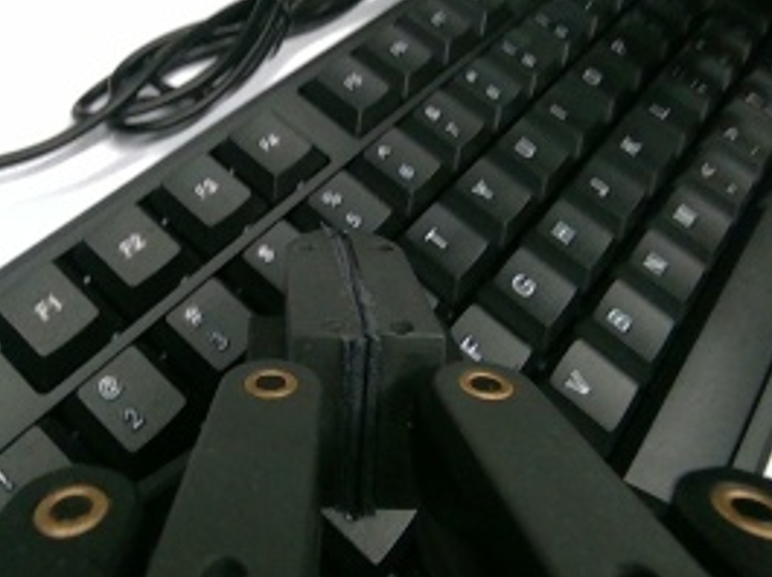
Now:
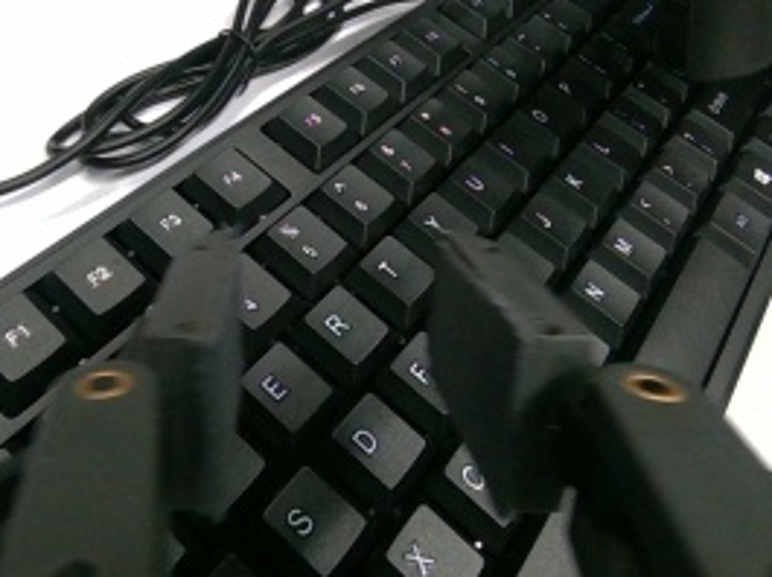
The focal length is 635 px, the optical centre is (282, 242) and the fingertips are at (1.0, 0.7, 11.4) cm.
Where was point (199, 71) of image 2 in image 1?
[230, 32]
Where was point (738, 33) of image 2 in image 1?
out of view
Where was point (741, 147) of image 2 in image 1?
out of view
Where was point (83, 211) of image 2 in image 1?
[111, 178]
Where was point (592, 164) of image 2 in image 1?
[650, 128]
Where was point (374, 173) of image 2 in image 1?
[419, 137]
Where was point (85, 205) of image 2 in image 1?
[114, 172]
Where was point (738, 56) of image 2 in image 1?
out of view
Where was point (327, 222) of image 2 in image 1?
[372, 189]
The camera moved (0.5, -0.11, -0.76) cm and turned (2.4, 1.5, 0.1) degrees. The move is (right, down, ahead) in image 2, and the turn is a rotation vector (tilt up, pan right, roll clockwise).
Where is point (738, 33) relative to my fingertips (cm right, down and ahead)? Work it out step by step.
In image 1: out of view, so can't triangulate
Depth ~ 12.0 cm
Right of the camera = (x - centre x) * depth / focal length = (738 - 282) * 12.0 / 635 = 8.6 cm
Down from the camera = (y - centre y) * depth / focal length = (33 - 242) * 12.0 / 635 = -3.9 cm
Offset = (right, down, depth) - fingertips = (8.6, -3.9, 12.0) - (1.0, 0.7, 11.4) = (7.6, -4.6, 0.6) cm
If I closed now, would that point be between the fingertips? no
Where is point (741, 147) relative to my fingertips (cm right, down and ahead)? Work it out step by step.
In image 1: out of view, so can't triangulate
Depth ~ 19.6 cm
Right of the camera = (x - centre x) * depth / focal length = (741 - 282) * 19.6 / 635 = 14.2 cm
Down from the camera = (y - centre y) * depth / focal length = (147 - 242) * 19.6 / 635 = -2.9 cm
Offset = (right, down, depth) - fingertips = (14.2, -2.9, 19.6) - (1.0, 0.7, 11.4) = (13.2, -3.6, 8.2) cm
If I closed now, would that point be between the fingertips? no
